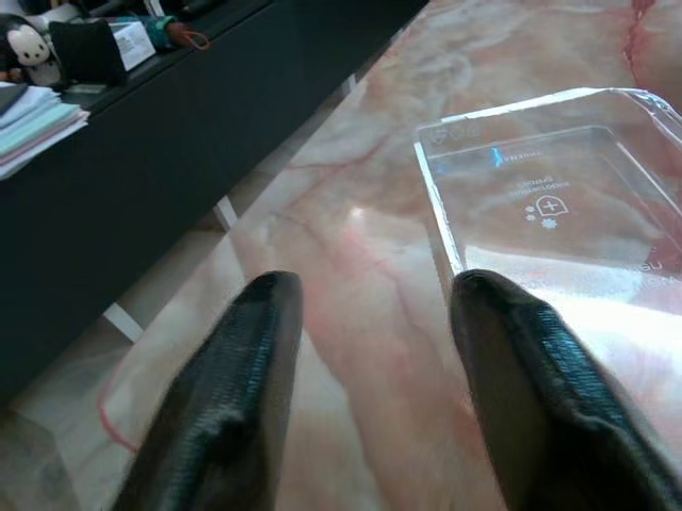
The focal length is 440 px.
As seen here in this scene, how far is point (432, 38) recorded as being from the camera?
1.011 feet

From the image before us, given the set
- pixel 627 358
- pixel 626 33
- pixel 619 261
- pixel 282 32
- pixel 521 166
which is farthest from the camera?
pixel 282 32

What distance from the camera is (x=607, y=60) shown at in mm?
239

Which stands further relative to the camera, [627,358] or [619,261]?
[619,261]

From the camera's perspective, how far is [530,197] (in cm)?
17.9

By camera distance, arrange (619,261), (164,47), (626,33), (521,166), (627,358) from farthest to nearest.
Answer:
(164,47), (626,33), (521,166), (619,261), (627,358)

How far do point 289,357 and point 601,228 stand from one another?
0.135m

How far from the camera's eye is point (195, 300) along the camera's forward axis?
0.590ft

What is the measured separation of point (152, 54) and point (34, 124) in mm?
270

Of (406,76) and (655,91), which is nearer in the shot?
(655,91)

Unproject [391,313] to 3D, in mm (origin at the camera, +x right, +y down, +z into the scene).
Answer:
(19, 23, 155)

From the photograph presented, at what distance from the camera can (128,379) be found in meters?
0.159

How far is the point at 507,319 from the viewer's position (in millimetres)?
74

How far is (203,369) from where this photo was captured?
0.064 meters

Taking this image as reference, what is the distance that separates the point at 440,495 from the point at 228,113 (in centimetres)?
92.8

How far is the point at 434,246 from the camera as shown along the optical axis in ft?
0.566

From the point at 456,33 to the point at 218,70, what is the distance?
2.269 ft

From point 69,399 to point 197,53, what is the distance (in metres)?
0.821

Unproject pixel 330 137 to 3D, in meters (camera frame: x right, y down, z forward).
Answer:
(-0.005, -0.064, 0.244)

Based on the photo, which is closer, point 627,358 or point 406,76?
point 627,358

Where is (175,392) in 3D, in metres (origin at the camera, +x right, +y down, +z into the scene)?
(-0.024, 0.021, 0.063)

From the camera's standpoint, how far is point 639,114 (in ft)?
0.655

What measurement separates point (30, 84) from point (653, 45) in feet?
3.323
